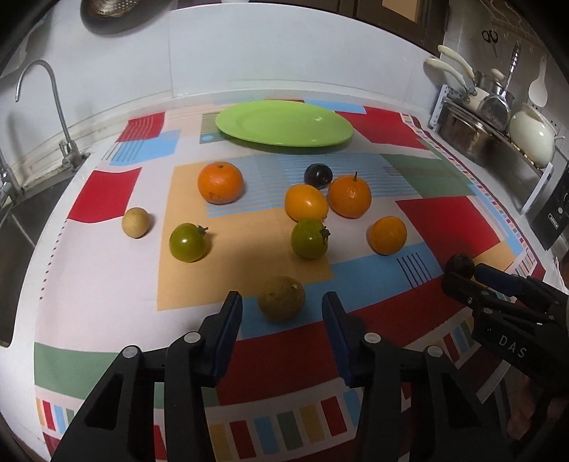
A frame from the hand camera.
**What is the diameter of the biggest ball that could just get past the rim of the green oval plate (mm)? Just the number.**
191

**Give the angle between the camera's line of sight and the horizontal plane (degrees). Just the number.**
48

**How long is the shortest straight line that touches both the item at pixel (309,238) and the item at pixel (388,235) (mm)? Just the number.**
39

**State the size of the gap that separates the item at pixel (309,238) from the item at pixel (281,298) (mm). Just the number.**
30

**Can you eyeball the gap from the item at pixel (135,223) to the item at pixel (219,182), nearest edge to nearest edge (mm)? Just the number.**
50

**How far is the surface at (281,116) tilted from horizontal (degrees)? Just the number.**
5

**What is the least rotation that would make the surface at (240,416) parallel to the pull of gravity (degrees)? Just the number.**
90

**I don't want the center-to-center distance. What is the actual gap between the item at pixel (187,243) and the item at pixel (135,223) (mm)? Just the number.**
40

